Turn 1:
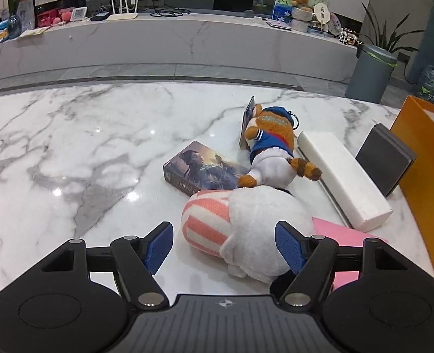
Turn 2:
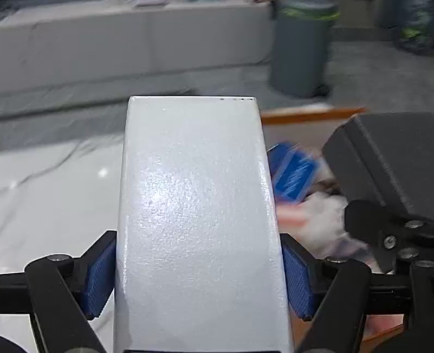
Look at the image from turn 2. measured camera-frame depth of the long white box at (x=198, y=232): 0.13 metres.
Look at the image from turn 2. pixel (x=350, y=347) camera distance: 0.07 metres.
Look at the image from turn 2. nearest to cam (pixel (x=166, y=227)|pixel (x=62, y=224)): Pixel (x=166, y=227).
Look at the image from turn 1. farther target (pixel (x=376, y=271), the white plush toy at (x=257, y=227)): The white plush toy at (x=257, y=227).
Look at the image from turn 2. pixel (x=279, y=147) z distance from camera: 0.44 metres.
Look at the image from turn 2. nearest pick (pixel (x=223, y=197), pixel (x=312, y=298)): Pixel (x=312, y=298).
